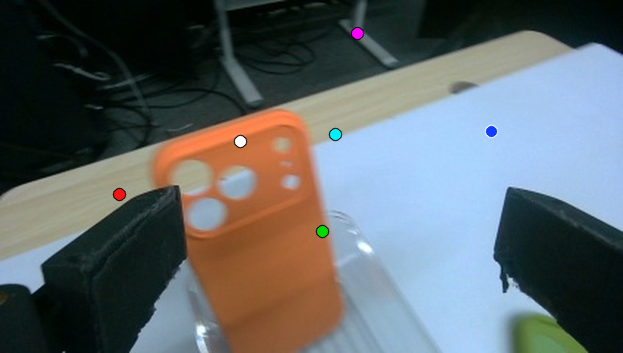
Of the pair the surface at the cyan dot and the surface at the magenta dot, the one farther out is the surface at the magenta dot.
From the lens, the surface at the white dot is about thirteen centimetres away.
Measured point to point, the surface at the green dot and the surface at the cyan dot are twenty-two centimetres apart.
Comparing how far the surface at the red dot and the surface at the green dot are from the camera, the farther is the surface at the red dot.
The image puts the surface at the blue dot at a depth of thirty-six centimetres.
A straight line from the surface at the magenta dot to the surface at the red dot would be one hundred seventy-three centimetres long.
